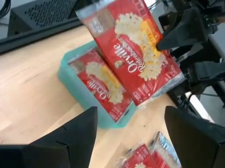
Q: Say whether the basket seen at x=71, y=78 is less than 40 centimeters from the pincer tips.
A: Yes.
